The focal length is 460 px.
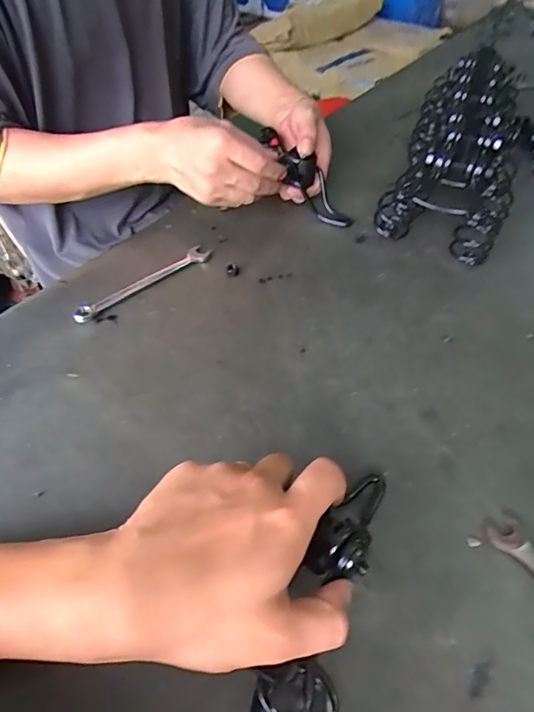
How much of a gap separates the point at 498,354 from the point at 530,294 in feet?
0.345

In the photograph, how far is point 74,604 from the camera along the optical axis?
210 millimetres

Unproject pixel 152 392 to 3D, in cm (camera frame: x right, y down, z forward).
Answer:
(-10.2, 3.3, 41.3)

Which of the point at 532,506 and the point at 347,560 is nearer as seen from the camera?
the point at 347,560

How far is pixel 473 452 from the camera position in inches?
14.84

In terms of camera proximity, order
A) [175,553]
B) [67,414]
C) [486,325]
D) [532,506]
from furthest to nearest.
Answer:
1. [486,325]
2. [67,414]
3. [532,506]
4. [175,553]

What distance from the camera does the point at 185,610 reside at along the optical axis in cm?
21.0

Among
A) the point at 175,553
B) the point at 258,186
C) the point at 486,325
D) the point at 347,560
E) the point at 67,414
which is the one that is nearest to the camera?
the point at 175,553

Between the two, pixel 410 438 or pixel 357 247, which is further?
pixel 357 247

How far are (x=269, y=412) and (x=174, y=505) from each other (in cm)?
16.8

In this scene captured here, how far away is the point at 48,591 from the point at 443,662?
0.763ft

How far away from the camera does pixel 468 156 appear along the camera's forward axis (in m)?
0.533

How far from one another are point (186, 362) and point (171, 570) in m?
0.246

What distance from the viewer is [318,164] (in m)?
0.565

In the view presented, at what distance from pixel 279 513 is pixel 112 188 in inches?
18.82

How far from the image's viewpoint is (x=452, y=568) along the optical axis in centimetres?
31.9

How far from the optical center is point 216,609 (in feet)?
0.695

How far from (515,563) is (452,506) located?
0.170 feet

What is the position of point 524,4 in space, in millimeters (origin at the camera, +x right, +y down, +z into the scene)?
(513, -699, 923)

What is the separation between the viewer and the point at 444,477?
363 millimetres

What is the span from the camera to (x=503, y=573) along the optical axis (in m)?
0.315

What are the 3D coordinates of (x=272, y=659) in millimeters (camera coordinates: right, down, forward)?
(2, 142, 217)

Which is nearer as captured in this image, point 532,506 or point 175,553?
point 175,553
